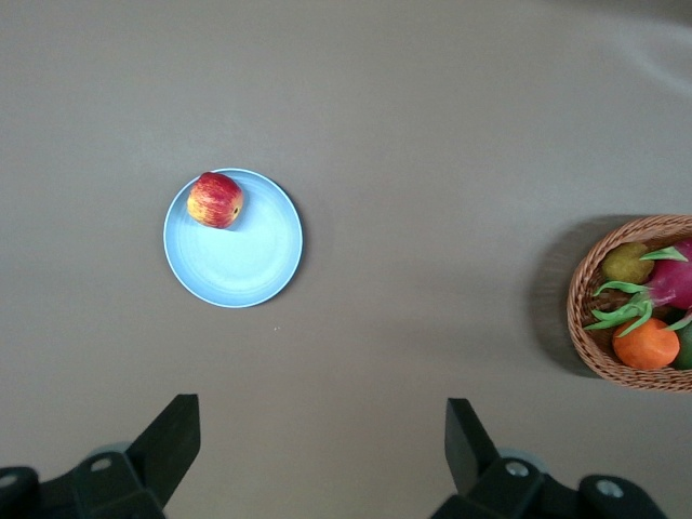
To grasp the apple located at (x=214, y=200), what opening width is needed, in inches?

Maybe 2.7 inches.

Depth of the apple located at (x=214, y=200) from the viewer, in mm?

547 millimetres, roughly.

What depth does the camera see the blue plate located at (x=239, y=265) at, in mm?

622 millimetres, roughly.

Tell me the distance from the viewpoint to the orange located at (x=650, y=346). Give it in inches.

21.8 inches, roughly.

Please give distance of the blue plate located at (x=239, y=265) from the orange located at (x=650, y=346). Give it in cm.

I get 57.9 centimetres.

